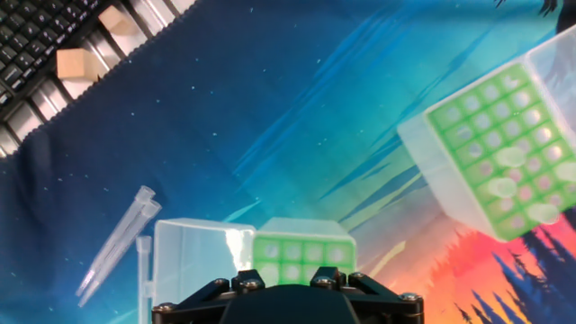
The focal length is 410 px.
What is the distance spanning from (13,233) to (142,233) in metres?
0.152

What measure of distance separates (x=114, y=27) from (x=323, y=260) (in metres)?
0.347

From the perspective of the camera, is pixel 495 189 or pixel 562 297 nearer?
pixel 495 189

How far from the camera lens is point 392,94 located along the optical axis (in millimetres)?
462

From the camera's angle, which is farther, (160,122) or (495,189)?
(160,122)

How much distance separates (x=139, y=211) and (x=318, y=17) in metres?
0.301

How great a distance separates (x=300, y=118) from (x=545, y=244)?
0.310 meters

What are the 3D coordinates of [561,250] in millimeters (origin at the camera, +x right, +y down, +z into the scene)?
(303, 93, 457)

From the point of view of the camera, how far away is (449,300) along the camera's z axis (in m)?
0.461

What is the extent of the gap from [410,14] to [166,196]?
0.347 metres

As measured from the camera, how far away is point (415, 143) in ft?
1.404

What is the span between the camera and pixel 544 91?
0.328 meters

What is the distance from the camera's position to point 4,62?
455mm

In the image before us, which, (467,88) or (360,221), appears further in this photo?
(360,221)

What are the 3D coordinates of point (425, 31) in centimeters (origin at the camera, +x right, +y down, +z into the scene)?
(15.0, -15.4, 45.9)

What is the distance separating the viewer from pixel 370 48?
462 millimetres

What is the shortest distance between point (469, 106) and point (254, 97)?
23.4 centimetres

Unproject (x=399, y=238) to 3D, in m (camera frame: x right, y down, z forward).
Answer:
(0.122, 0.081, 0.463)

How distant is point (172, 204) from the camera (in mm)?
472

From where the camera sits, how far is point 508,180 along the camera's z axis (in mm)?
320

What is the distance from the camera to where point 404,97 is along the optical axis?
462 mm
